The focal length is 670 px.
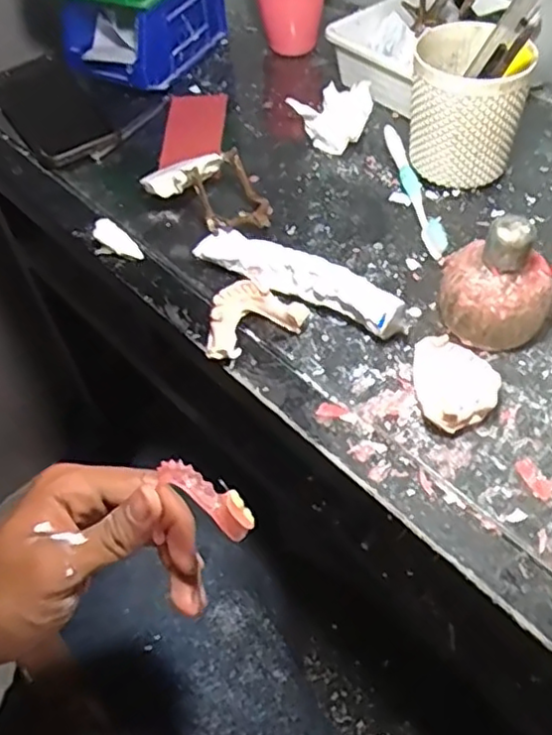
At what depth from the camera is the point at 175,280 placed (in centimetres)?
52.5

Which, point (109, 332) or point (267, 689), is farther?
point (109, 332)

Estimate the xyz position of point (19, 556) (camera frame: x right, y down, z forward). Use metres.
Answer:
(-0.116, 0.086, 0.321)

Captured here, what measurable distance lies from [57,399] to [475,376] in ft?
2.650

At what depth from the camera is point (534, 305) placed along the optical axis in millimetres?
434

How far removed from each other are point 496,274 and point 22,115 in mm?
506

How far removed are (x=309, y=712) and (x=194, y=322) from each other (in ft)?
0.992

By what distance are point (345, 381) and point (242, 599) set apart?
0.768 ft

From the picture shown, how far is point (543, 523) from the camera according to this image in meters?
0.389

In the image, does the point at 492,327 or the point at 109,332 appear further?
the point at 109,332

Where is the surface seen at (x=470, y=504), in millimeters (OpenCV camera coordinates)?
(116, 82, 402)

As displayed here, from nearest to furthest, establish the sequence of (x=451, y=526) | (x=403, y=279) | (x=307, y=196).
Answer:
(x=451, y=526) < (x=403, y=279) < (x=307, y=196)

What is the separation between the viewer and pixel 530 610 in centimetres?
36.5

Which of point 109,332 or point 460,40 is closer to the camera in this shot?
point 460,40

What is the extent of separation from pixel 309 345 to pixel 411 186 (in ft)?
0.626

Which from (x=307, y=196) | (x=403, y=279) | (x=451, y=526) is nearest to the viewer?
(x=451, y=526)

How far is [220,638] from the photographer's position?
542 mm

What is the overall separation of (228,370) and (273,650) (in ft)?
0.792

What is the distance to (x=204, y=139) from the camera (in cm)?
63.1

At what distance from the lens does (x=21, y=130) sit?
0.689 meters

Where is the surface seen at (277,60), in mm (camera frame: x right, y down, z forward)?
(1, -340, 717)

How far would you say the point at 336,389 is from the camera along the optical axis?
455mm

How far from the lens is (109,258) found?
54.0 centimetres
